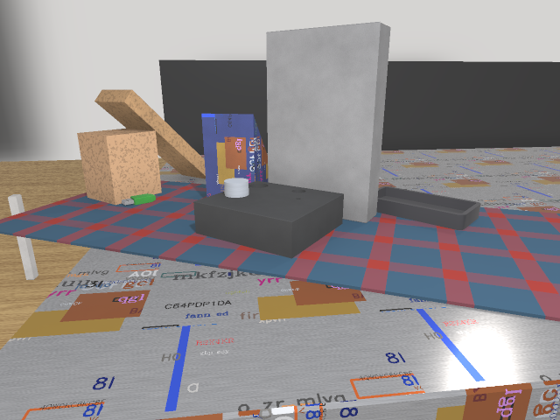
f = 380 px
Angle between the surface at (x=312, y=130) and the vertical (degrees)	0 degrees
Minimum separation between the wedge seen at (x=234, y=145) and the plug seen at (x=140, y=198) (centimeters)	7 cm
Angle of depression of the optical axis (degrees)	18 degrees
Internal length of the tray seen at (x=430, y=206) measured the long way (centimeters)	11 cm
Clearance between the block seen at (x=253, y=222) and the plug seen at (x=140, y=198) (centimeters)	13 cm
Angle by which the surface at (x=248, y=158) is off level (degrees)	90 degrees
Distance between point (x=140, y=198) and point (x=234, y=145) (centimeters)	14 cm
